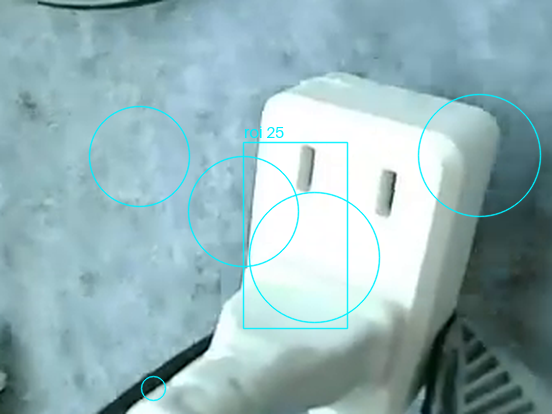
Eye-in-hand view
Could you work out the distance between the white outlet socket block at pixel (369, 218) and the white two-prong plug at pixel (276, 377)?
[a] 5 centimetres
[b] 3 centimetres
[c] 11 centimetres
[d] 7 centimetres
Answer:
[b] 3 centimetres
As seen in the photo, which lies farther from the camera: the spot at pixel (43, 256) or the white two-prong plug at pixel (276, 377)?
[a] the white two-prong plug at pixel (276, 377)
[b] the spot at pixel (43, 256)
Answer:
[b] the spot at pixel (43, 256)
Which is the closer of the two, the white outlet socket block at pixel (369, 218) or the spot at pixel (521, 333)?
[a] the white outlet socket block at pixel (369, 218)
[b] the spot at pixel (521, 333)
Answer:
[a] the white outlet socket block at pixel (369, 218)
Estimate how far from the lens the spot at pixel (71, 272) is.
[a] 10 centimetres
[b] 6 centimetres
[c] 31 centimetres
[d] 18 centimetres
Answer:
[d] 18 centimetres
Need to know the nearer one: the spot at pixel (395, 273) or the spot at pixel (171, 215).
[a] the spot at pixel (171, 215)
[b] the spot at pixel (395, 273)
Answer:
[b] the spot at pixel (395, 273)
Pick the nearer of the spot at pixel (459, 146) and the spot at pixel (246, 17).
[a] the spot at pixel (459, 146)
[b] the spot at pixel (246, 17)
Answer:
[a] the spot at pixel (459, 146)
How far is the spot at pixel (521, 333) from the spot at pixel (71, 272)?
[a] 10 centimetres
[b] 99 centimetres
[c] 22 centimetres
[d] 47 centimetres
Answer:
[a] 10 centimetres
